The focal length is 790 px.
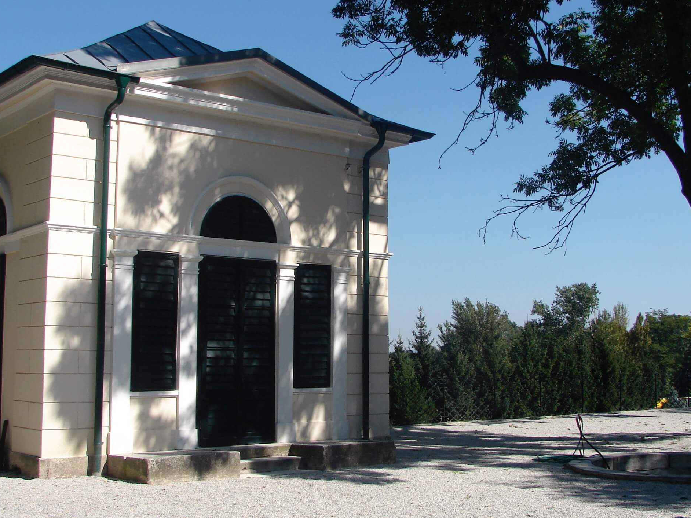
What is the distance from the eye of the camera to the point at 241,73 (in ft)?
36.6

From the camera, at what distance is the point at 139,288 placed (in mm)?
10157

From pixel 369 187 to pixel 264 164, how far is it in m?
1.94

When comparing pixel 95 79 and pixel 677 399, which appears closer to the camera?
pixel 95 79

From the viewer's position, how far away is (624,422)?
18.6 meters

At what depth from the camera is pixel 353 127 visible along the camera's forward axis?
478 inches

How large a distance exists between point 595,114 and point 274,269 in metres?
9.74

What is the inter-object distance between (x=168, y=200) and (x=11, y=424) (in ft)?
11.5

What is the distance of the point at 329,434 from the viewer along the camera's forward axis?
11.7 m

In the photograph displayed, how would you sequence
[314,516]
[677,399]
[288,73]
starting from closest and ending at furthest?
[314,516] → [288,73] → [677,399]

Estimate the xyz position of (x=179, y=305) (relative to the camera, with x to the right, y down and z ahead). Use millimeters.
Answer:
(-2193, 615, 10372)

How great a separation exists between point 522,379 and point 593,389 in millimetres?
2760

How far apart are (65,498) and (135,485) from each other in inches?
37.5

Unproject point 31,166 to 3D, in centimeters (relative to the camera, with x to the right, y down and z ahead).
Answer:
(-412, -121, 1014)

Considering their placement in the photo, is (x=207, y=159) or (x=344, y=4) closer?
(x=207, y=159)

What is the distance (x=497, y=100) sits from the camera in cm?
1386

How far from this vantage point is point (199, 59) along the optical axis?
10601 mm

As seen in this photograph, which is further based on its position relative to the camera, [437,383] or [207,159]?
[437,383]

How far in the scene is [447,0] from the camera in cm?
1142

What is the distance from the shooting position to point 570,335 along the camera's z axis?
86.5 ft

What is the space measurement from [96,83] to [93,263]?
7.46 ft

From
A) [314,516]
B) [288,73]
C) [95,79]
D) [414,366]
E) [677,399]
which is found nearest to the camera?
[314,516]

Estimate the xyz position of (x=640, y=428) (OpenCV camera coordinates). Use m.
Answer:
(6.18, 3.55, 16.89)
